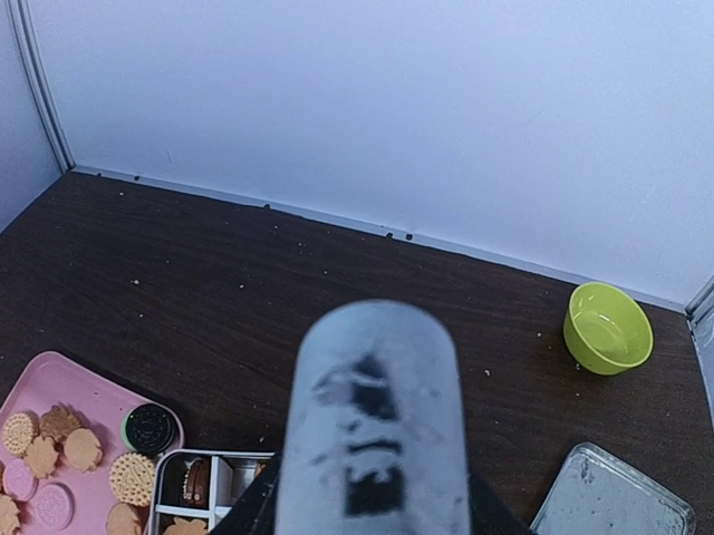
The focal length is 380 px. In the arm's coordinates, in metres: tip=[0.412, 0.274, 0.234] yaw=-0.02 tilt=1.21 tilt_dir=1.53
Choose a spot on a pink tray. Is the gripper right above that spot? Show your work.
Pink tray: pixel (52, 379)
Where the gripper would land: (368, 467)
Gap right in the image: about -0.324 m
Gap up in the image: about 0.101 m
Image right, in the arm's axes = (cos(yaw), sin(yaw)) = (cos(-0.02), sin(-0.02)) = (1.000, -0.020)
Image up, in the arm's axes = (-sin(yaw), cos(yaw)) = (0.020, 1.000)
Move = gap right * image right + gap up * image up = -0.324 * (1.000, -0.020) + 0.101 * (0.020, 1.000) = (-0.322, 0.107) m
Target = tip + move = (0.412, 0.274) + (-0.322, 0.107) = (0.090, 0.381) m
Length of the move = sqrt((-0.322)^2 + 0.107^2) = 0.339 m
Lined up (within 0.02 m)? 0.339 >= 0.02, so no
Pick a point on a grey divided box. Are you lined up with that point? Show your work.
Grey divided box: pixel (231, 467)
Where the gripper would land: (368, 467)
Gap right in the image: about -0.097 m
Gap up in the image: about 0.044 m
Image right, in the arm's axes = (cos(yaw), sin(yaw)) = (cos(-0.02), sin(-0.02)) = (1.000, -0.020)
Image up, in the arm's axes = (-sin(yaw), cos(yaw)) = (0.020, 1.000)
Move = gap right * image right + gap up * image up = -0.097 * (1.000, -0.020) + 0.044 * (0.020, 1.000) = (-0.096, 0.046) m
Target = tip + move = (0.412, 0.274) + (-0.096, 0.046) = (0.316, 0.320) m
Length of the move = sqrt((-0.096)^2 + 0.046^2) = 0.106 m
Lined up (within 0.02 m)? 0.106 >= 0.02, so no
